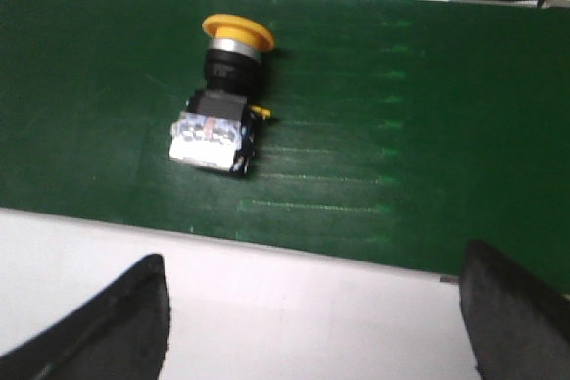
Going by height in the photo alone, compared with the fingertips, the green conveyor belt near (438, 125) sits higher.
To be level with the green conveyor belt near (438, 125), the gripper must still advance 0.151 m.
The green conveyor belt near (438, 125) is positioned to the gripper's right.
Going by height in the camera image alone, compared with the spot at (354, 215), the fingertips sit lower.
